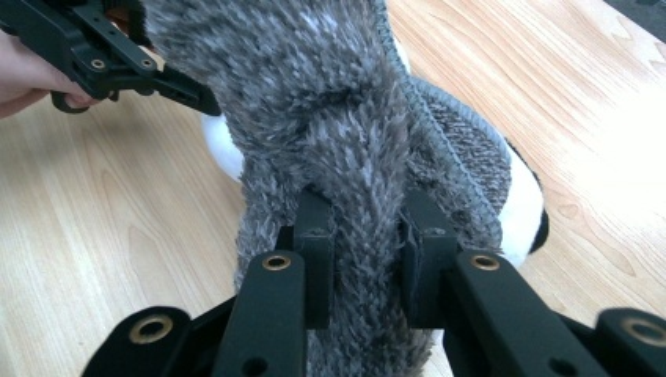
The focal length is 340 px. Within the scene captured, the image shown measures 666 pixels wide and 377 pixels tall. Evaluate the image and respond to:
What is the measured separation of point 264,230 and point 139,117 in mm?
263

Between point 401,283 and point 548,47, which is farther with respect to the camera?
point 548,47

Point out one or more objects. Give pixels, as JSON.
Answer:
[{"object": "panda", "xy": [523, 206]}]

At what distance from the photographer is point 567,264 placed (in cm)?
24.2

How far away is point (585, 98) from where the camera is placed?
0.951 feet

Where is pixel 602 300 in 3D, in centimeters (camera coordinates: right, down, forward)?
(18.5, 7.7, 23.3)

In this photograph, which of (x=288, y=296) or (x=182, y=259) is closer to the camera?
(x=288, y=296)

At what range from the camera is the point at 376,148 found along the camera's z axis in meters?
0.083

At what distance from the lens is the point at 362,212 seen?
83 millimetres

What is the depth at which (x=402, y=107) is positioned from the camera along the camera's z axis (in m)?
0.086

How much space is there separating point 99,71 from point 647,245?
361mm

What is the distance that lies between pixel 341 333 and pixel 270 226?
0.036 meters

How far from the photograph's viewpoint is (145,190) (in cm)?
27.7

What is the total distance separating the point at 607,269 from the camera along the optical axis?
0.240m

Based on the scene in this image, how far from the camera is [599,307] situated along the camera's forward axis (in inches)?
9.10

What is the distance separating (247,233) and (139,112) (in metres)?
0.259

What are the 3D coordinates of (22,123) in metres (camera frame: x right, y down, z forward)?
(-0.278, -0.058, 0.305)

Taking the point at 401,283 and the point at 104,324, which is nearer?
the point at 401,283
